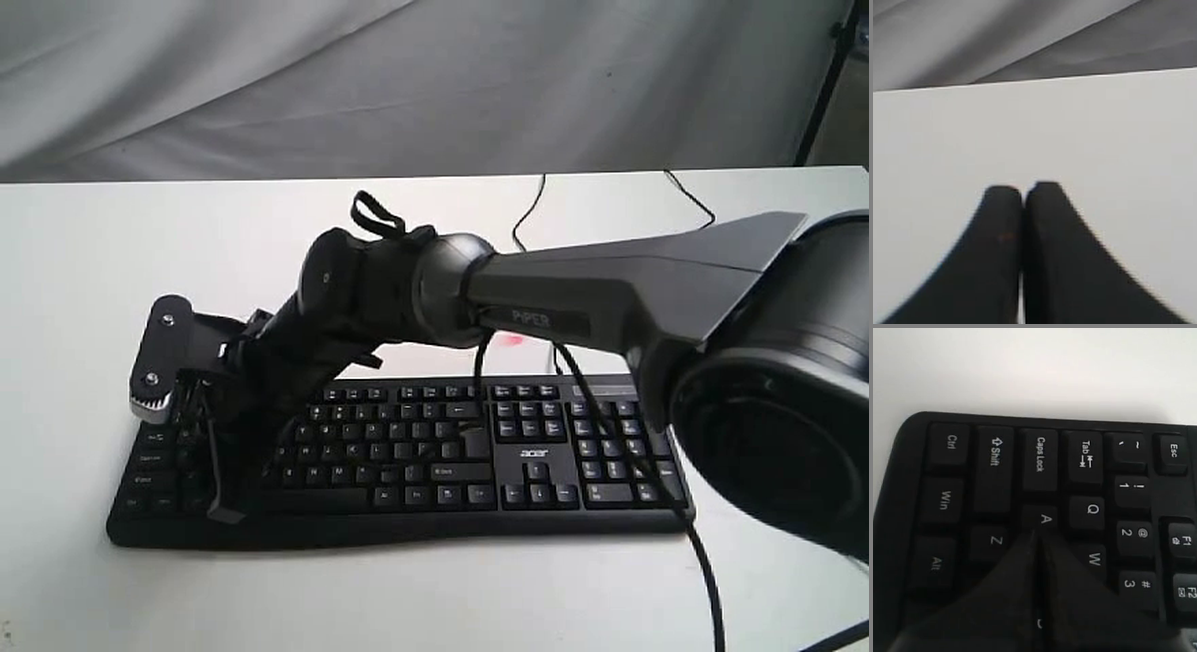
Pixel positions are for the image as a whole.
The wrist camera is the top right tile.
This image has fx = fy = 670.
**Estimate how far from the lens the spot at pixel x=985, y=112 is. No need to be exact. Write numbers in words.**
Fifty-nine centimetres.

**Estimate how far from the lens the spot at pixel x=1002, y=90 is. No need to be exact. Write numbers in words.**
Sixty-one centimetres.

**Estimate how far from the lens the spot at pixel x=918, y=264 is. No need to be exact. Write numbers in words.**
Forty-three centimetres.

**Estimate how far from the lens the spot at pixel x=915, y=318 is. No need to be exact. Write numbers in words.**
Eight centimetres.

